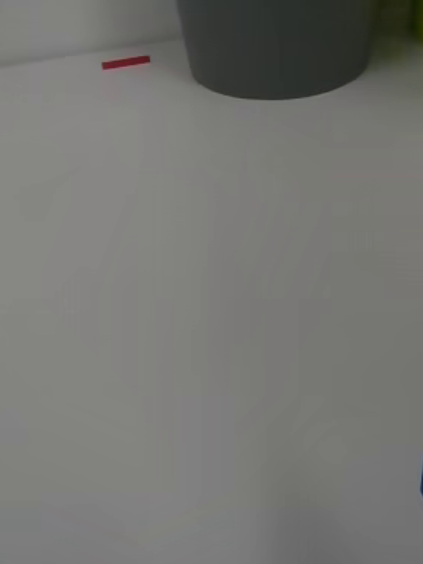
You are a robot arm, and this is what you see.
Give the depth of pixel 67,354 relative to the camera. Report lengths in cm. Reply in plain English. The depth of pixel 67,354 is 28.3 centimetres.
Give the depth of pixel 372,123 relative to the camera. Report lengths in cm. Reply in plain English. The depth of pixel 372,123 is 43.9 centimetres.
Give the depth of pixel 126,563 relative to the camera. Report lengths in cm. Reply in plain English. The depth of pixel 126,563 is 20.4 centimetres.
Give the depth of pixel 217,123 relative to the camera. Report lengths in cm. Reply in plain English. The depth of pixel 217,123 is 45.8 centimetres.
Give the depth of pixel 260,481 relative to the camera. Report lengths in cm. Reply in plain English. The depth of pixel 260,481 is 22.4 centimetres.
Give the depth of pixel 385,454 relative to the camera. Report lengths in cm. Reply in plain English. The depth of pixel 385,454 is 23.0 centimetres.
